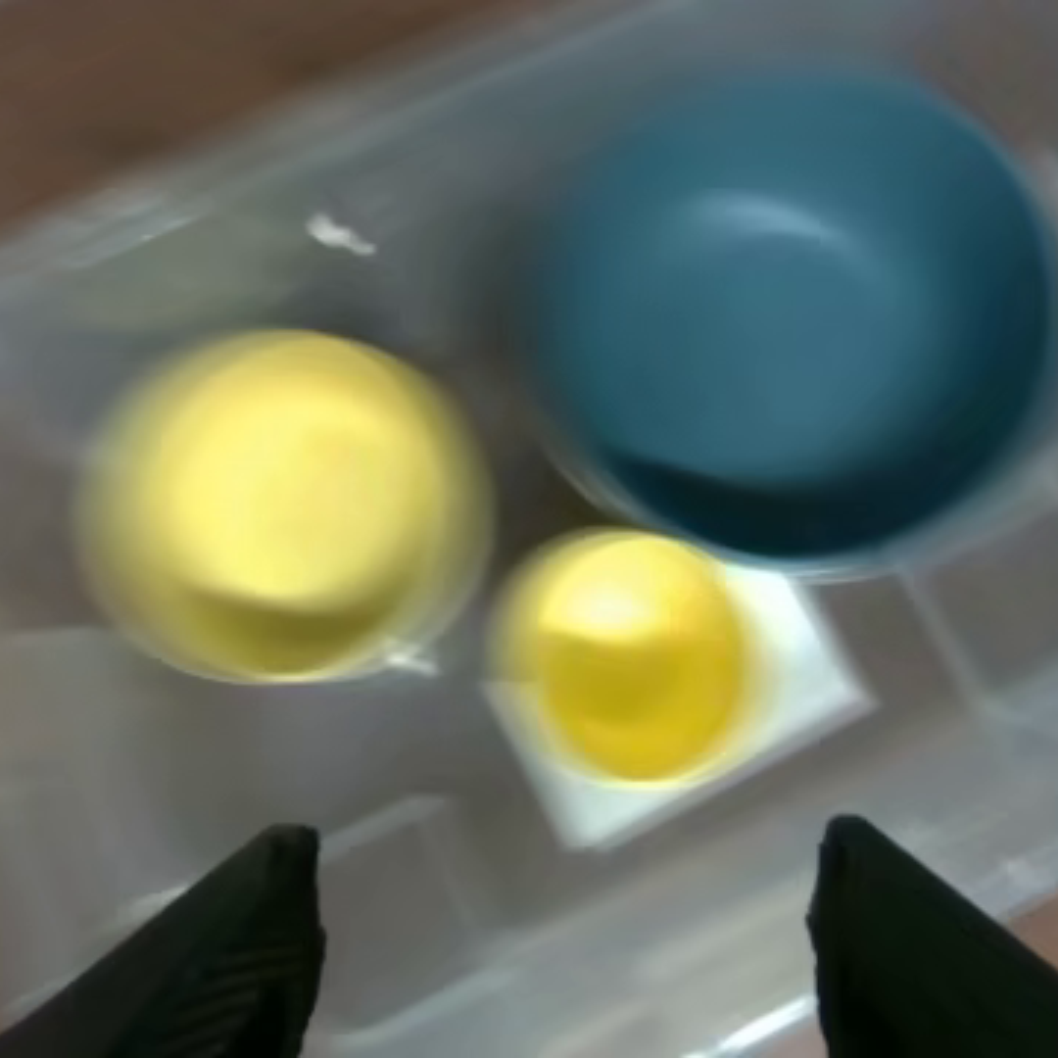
<question>Which direction, right or left, would you tug the blue bowl at (794, 307) to get it nearer the middle of the image?
[A] right
[B] left</question>
<answer>[B] left</answer>
<question>Does the blue bowl at (794, 307) appear somewhere other than right of the photo's centre?
[A] no
[B] yes</question>
<answer>[A] no</answer>
